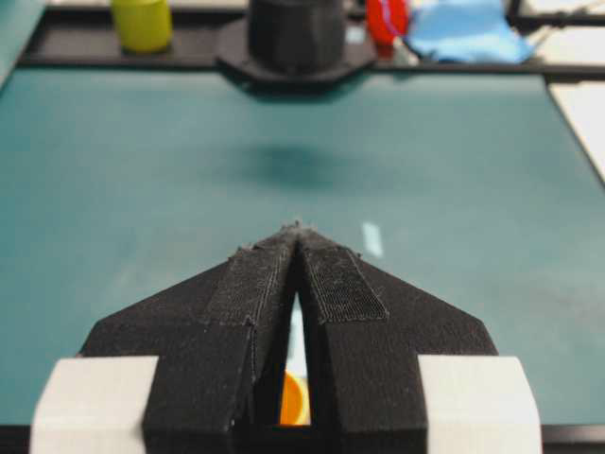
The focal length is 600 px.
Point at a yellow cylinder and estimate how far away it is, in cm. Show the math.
Location: (143, 24)
Opposite edges: (114, 27), (171, 27)
Size in the image = 171 - 114 = 57 px
Actual size ≈ 8.0 cm
Distance = focal length × actual size / size in the image = 600 × 8.0 / 57 = 84.2 cm
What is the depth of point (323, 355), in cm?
6.7
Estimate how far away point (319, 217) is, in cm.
59.0
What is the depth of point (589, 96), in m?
0.847
